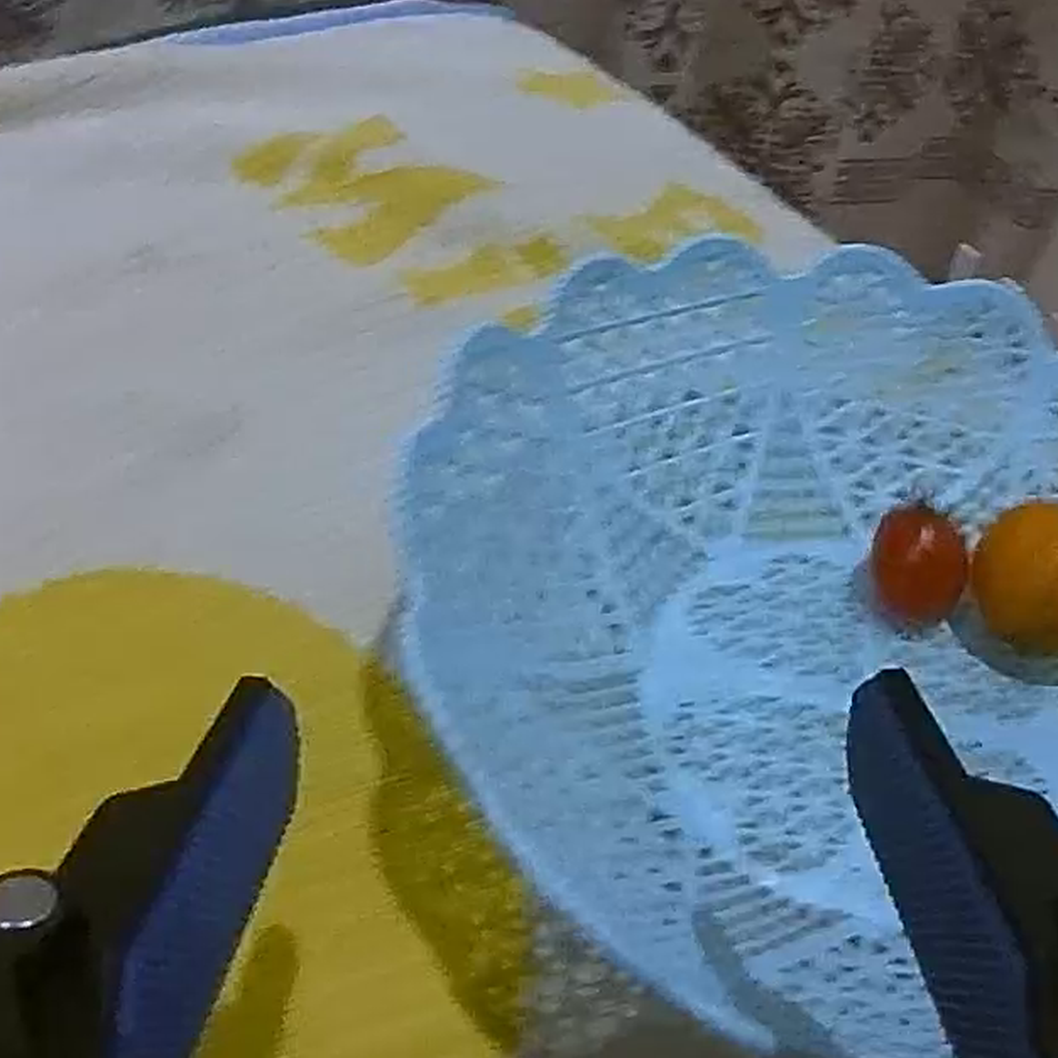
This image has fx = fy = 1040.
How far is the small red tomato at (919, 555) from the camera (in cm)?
24.3
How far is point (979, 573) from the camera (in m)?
0.230
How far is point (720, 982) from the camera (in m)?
0.131
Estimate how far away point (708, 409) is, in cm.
26.1
